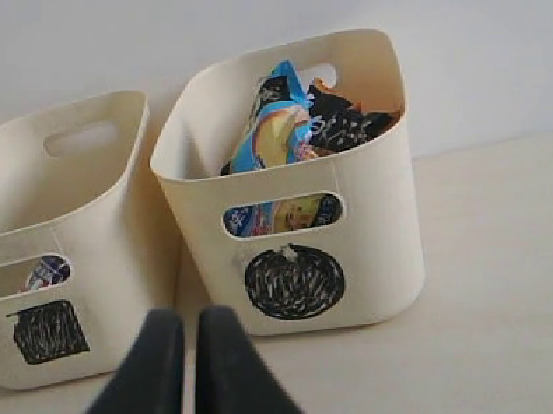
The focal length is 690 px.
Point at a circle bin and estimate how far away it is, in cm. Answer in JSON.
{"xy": [350, 272], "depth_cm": 46.2}
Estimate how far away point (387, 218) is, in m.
0.449
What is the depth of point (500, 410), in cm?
39.1
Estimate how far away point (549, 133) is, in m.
0.640
